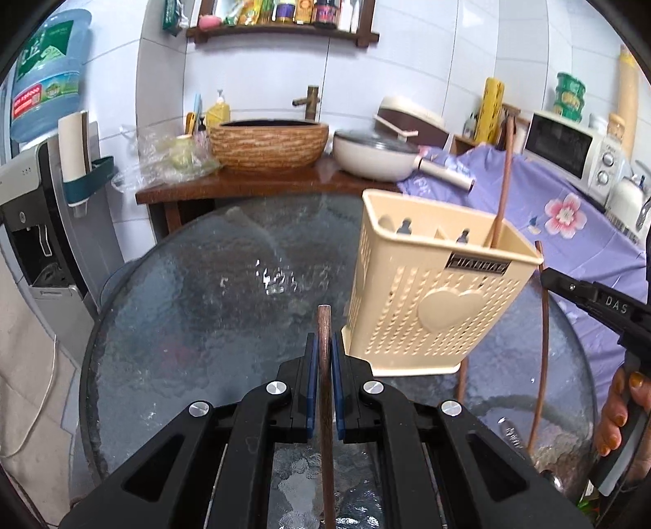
Is the surface at (229, 236) more remote from the camera than the surface at (459, 188)? (Y/N) N
Is the surface at (412, 85) more remote from the camera than the surface at (460, 191)? (Y/N) Y
Is the surface at (172, 133) more remote from the camera than the surface at (167, 140)? (Y/N) Y
What's the distance to the surface at (514, 356) from the camera position? 24.8 centimeters
How far is the surface at (167, 140) away from the surface at (460, 191)? 91.3 centimeters
